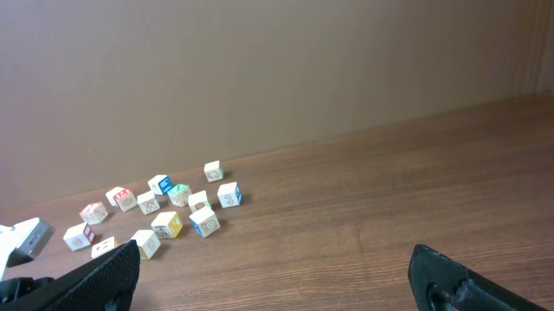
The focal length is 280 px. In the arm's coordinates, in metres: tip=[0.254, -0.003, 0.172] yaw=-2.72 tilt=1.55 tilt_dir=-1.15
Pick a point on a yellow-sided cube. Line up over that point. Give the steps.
Yellow-sided cube: pixel (166, 224)
Going straight down, the gripper lands: below the image
Gap right in the image ≈ -0.203 m
Gap up in the image ≈ 0.260 m
Image right, in the arm's axes = (cos(yaw), sin(yaw)) = (cos(-2.72), sin(-2.72)) = (-0.912, -0.409)
Image up, in the arm's axes = (-sin(yaw), cos(yaw)) = (0.409, -0.912)
Move = gap right × image right + gap up × image up = -0.203 × (-0.912, -0.409) + 0.260 × (0.409, -0.912) = (0.291, -0.154) m
Goal = tip + move = (0.254, -0.003) + (0.291, -0.154) = (0.545, -0.157) m
Distance to move = √(0.291² + (-0.154)²) = 0.329 m
Lined up before the move (within 0.02 m)? 0.329 ≥ 0.02, so no
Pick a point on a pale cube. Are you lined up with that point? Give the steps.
Pale cube: pixel (202, 217)
Going straight down, the gripper lands: below the image
Gap right in the image ≈ -0.144 m
Gap up in the image ≈ 0.258 m
Image right, in the arm's axes = (cos(yaw), sin(yaw)) = (cos(-2.72), sin(-2.72)) = (-0.912, -0.409)
Image up, in the arm's axes = (-sin(yaw), cos(yaw)) = (0.409, -0.912)
Move = gap right × image right + gap up × image up = -0.144 × (-0.912, -0.409) + 0.258 × (0.409, -0.912) = (0.237, -0.176) m
Goal = tip + move = (0.254, -0.003) + (0.237, -0.176) = (0.491, -0.179) m
Distance to move = √(0.237² + (-0.176)²) = 0.295 m
Lined up (within 0.02 m)? 0.295 ≥ 0.02, so no
